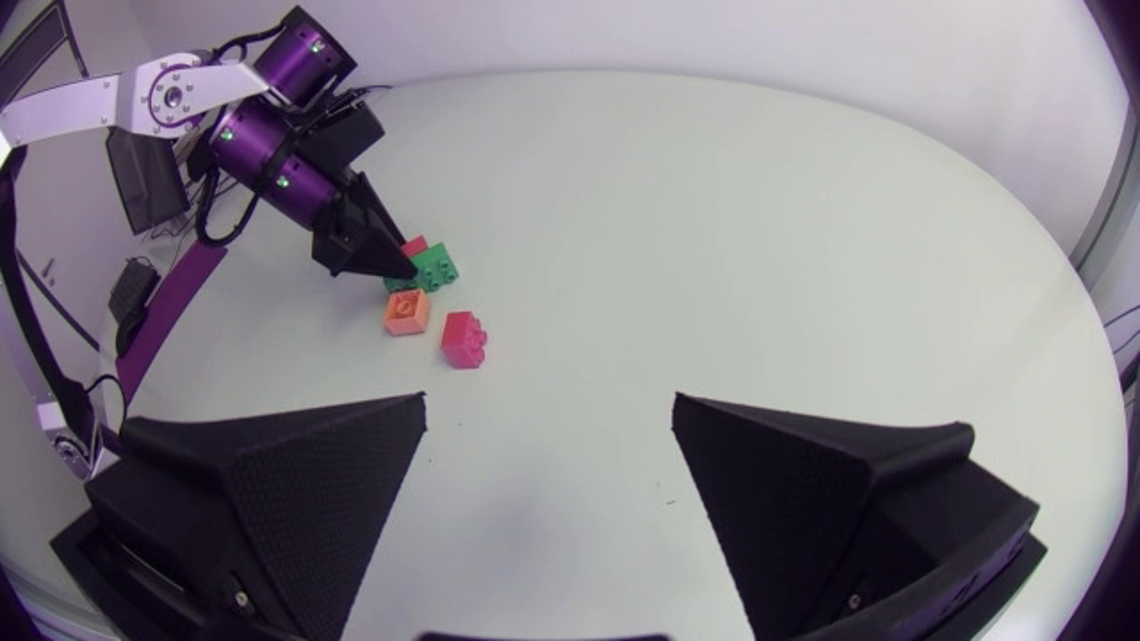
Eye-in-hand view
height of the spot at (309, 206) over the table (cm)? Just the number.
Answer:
13.4
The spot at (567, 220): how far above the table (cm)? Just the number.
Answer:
0.0
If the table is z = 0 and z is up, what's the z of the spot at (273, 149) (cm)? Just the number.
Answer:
18.4
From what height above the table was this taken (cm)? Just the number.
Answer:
24.8
